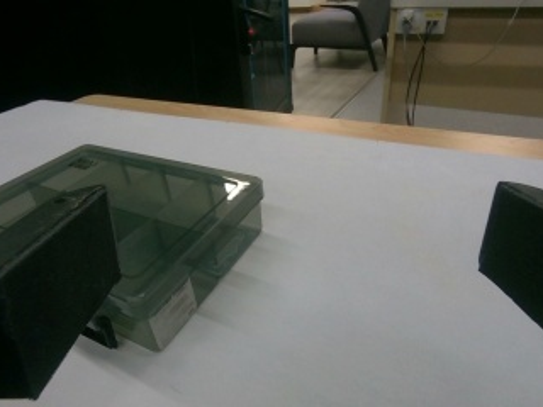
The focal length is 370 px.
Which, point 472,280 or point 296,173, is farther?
point 296,173

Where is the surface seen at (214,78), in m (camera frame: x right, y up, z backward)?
(-0.243, 0.534, -1.577)

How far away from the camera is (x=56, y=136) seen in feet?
1.672

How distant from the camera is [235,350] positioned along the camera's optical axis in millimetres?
210

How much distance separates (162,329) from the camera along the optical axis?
0.206m

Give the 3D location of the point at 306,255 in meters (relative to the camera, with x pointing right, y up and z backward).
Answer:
(0.026, -0.038, -0.272)

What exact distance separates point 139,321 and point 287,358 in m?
0.082

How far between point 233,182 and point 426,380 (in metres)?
0.179

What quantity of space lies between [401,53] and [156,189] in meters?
1.388

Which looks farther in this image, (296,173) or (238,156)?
(238,156)

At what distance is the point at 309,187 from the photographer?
0.351 meters

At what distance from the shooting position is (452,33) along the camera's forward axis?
50.94 inches

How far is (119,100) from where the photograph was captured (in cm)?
68.2

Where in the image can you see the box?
(117, 211)

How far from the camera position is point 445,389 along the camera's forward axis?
7.06 inches

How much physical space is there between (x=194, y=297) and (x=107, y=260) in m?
0.152

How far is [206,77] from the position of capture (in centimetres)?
155.4

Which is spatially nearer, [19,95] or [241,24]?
[19,95]
